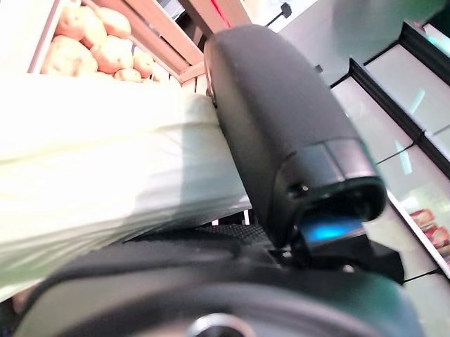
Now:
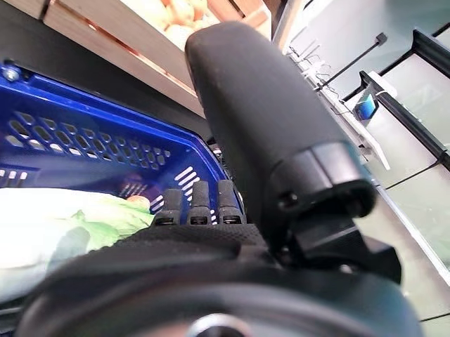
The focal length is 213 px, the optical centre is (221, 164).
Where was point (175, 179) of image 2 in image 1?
hidden
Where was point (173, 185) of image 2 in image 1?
hidden
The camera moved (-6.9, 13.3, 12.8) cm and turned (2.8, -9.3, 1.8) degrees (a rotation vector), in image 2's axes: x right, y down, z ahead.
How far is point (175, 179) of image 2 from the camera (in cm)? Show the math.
In image 1: hidden, so can't triangulate
Depth ≈ 51.9 cm
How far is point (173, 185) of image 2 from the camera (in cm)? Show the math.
In image 1: hidden, so can't triangulate
Depth ≈ 52.1 cm
